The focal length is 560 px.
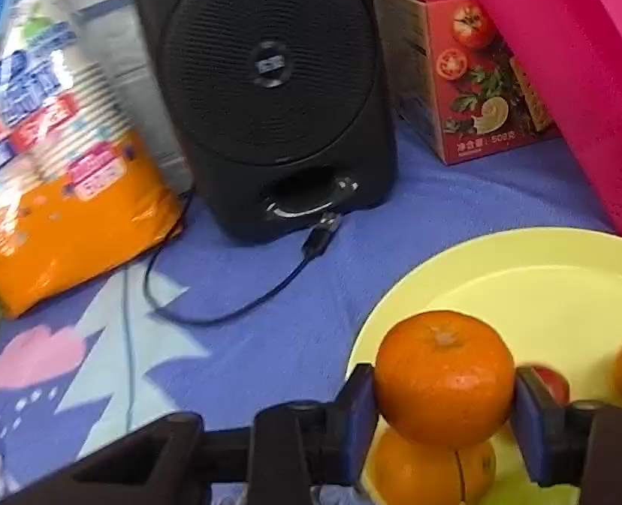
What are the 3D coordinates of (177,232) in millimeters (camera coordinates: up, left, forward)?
(13, 93, 379)

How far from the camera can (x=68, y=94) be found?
1.033ft

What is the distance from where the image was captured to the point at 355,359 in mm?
241

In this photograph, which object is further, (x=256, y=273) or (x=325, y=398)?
(x=256, y=273)

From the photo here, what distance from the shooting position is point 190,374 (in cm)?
27.9

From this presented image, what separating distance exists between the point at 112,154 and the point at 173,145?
88 millimetres

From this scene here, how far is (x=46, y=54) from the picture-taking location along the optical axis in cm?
30.3

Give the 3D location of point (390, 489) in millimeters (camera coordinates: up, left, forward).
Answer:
(-84, -25, 185)

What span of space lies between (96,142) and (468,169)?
0.787ft

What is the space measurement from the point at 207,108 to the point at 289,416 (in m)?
0.227

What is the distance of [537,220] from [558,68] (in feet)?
0.284

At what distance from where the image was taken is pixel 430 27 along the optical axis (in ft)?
1.005

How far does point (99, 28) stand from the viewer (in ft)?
1.195

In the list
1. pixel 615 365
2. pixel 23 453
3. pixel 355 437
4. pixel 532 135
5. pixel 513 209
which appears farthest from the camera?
pixel 532 135

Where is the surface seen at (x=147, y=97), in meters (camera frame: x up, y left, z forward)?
(0.114, 0.128, 0.401)

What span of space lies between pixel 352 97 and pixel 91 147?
0.165 m

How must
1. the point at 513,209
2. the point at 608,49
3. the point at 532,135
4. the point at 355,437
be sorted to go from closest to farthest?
the point at 355,437 < the point at 608,49 < the point at 513,209 < the point at 532,135

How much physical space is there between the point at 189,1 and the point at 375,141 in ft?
0.444

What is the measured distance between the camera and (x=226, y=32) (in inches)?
10.73

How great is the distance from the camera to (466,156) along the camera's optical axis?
35.6 centimetres

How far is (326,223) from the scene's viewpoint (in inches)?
13.12

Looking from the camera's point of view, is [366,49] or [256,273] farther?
[256,273]

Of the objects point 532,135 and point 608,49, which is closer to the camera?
point 608,49
